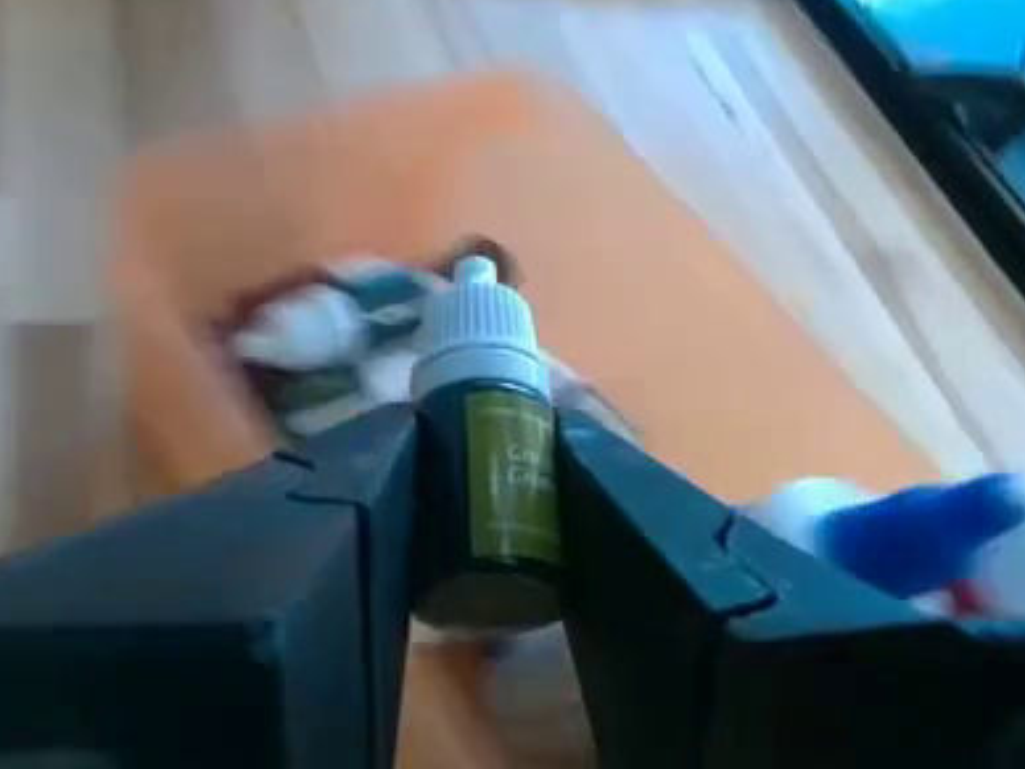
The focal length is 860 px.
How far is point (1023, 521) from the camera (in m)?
0.134
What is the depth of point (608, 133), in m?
0.338
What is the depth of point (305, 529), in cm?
6.3
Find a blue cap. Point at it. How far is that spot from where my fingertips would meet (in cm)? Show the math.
Where the fingertips would meet: pixel (492, 443), depth ≈ 10.9 cm
Blue cap: pixel (904, 540), depth ≈ 14.3 cm
Ahead = object depth − fingertip depth = 14.3 − 10.9 = 3.4 cm
Right of the fingertips ≈ 7.2 cm
Down from the fingertips ≈ 2.2 cm
Straight-line distance = √(ahead² + right² + down²) = √(3.4² + 7.2² + 2.2²) = 8.3 cm
